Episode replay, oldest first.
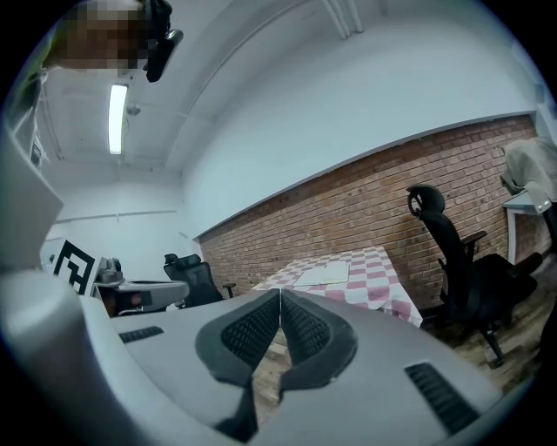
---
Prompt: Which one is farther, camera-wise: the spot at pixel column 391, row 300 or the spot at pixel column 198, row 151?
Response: the spot at pixel column 198, row 151

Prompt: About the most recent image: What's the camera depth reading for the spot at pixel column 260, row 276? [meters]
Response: approx. 1.61 metres

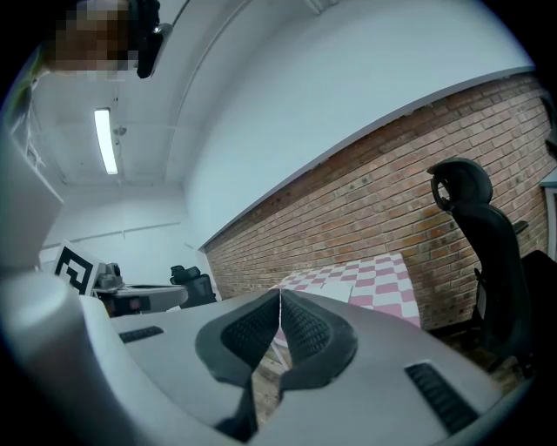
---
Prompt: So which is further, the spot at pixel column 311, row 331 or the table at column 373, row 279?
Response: the table at column 373, row 279

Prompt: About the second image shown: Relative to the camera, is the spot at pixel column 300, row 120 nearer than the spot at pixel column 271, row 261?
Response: yep

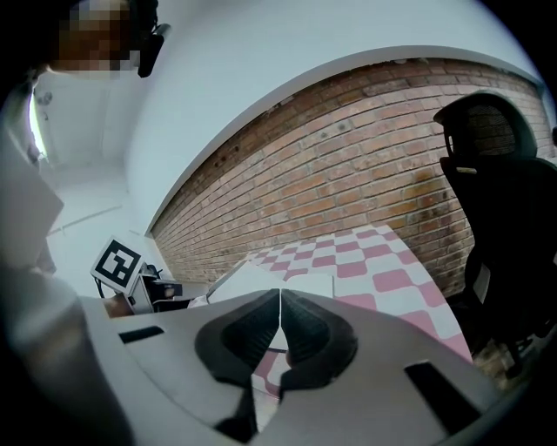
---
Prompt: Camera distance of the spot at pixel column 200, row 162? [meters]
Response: approx. 0.72 metres

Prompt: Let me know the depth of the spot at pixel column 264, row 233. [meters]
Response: approx. 0.78 metres

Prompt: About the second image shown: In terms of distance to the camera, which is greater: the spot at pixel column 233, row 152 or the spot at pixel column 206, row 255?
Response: the spot at pixel column 206, row 255

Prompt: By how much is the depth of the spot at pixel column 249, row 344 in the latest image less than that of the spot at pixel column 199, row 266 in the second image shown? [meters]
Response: 2.49 metres

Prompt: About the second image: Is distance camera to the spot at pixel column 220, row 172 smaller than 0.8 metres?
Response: nope

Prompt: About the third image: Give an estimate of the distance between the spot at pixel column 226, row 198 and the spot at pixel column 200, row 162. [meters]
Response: approx. 0.29 metres

